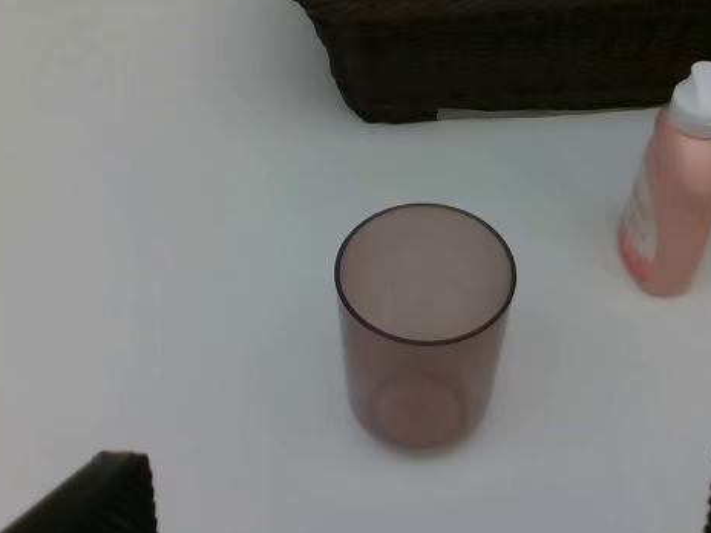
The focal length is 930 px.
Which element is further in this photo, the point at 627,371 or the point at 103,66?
the point at 103,66

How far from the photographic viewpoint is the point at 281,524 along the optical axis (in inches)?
15.53

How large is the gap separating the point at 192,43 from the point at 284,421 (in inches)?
11.14

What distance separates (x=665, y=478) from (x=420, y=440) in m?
0.109

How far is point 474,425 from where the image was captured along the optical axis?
1.347 feet

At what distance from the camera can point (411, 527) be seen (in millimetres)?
393

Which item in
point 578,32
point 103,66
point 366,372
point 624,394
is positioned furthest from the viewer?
point 103,66

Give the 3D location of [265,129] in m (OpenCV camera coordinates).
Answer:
(-0.052, -0.080, 0.547)

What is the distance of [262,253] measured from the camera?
48.7 centimetres

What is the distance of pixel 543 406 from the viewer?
1.404 feet

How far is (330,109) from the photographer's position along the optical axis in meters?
0.557

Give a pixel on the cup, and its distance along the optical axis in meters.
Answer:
(425,323), 0.413 meters

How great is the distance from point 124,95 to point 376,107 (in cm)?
15.3

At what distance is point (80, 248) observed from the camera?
49.0 cm

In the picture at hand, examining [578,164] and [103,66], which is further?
[103,66]

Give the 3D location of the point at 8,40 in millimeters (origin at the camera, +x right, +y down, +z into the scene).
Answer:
(-218, -143, 599)

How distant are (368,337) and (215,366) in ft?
0.409

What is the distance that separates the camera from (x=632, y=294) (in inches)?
18.42
